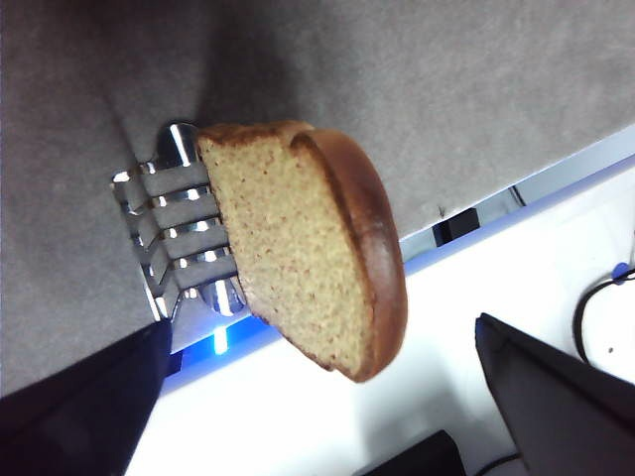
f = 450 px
(1) whats the distance gripper tips -> the slice at (299,243)
In meters, please. Digits only.
Solution: 0.055
